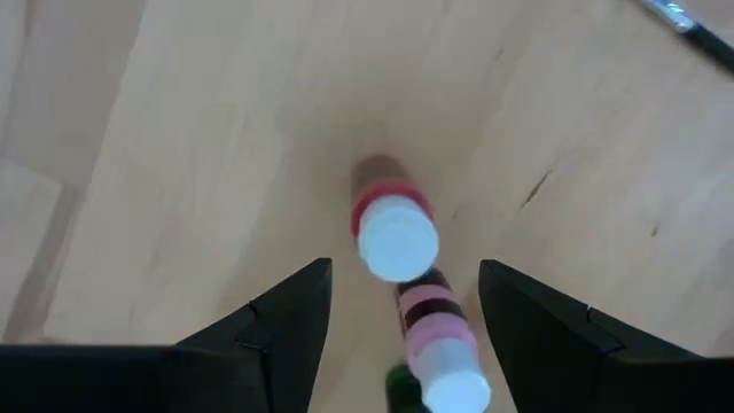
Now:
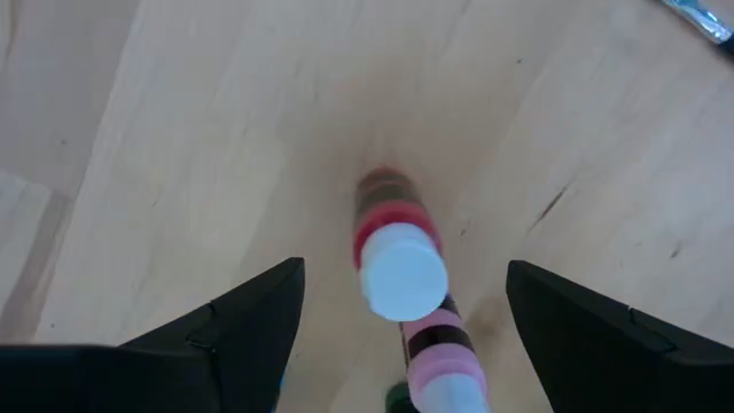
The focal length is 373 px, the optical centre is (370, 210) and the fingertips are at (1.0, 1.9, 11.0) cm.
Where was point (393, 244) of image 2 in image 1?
[389, 211]
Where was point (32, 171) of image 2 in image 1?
[42, 164]
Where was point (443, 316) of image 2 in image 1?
[436, 291]
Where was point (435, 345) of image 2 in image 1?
[429, 315]
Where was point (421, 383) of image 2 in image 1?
[418, 348]
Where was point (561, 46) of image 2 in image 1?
[539, 40]
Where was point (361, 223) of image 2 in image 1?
[358, 196]
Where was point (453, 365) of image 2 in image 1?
[446, 331]
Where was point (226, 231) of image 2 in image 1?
[228, 220]
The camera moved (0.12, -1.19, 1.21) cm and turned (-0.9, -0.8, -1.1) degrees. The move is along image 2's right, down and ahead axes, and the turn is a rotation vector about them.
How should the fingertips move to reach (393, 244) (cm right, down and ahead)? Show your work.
In image 1: (389, 211)
Lens distortion: small
Without the rotation = (389, 211) rotated by (0.9, 0.8, 1.1) degrees = (394, 206)
Disparity in y = 206 - 244 = -38 px
Pixels from centre = 206 - 210 = -4 px
Depth = (focal length * move down - pixels from centre * move ahead) / disparity = (373 * (-1.19) - (-4) * 1.21) / (-38) = (-443.87 - (-4.84)) / (-38) = -439.03 / (-38) = 11.6 cm
Right of the camera = (x - centre x) * depth / focal length = (393 - 370) * 11.6 / 373 = 0.7 cm
Down from the camera = (y - centre y) * depth / focal length = (244 - 210) * 11.6 / 373 = 1.1 cm
Offset = (right, down, depth) - fingertips = (0.7, 1.1, 11.6) - (1.0, 1.9, 11.0) = (-0.3, -0.8, 0.6) cm
Would closing now pinch that exact spot? maybe
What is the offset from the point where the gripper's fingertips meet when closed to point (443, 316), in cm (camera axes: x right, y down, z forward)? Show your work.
In image 1: (436, 291)
Lens distortion: small
Without the rotation = (436, 291) rotated by (0.9, 0.8, 1.1) degrees = (440, 286)
Disparity in y = 286 - 316 = -30 px
Pixels from centre = 286 - 210 = 76 px
Depth = (focal length * move down - pixels from centre * move ahead) / disparity = (373 * (-1.19) - 76 * 1.21) / (-30) = (-443.87 - 91.96) / (-30) = -535.83 / (-30) = 17.9 cm
Right of the camera = (x - centre x) * depth / focal length = (443 - 370) * 17.9 / 373 = 3.5 cm
Down from the camera = (y - centre y) * depth / focal length = (316 - 210) * 17.9 / 373 = 5.1 cm
Offset = (right, down, depth) - fingertips = (3.5, 5.1, 17.9) - (1.0, 1.9, 11.0) = (2.5, 3.2, 6.9) cm
Would closing now pinch that exact spot? no
